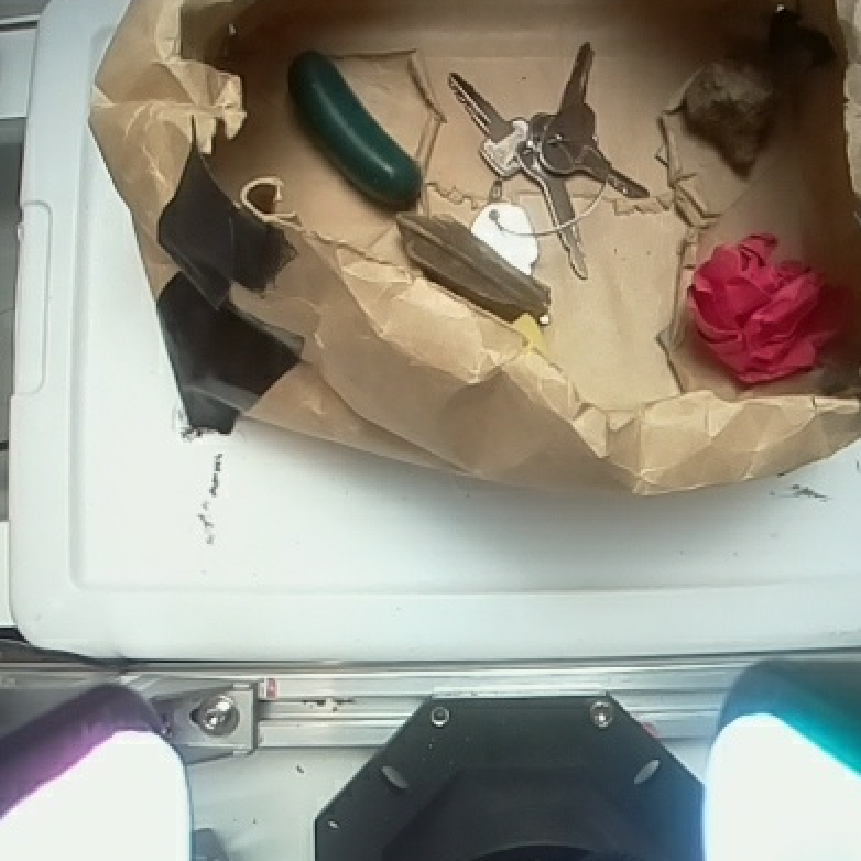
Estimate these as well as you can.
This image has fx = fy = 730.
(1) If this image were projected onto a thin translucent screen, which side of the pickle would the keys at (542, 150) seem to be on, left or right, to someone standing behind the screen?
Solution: left
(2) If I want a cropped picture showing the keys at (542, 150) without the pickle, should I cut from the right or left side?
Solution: left
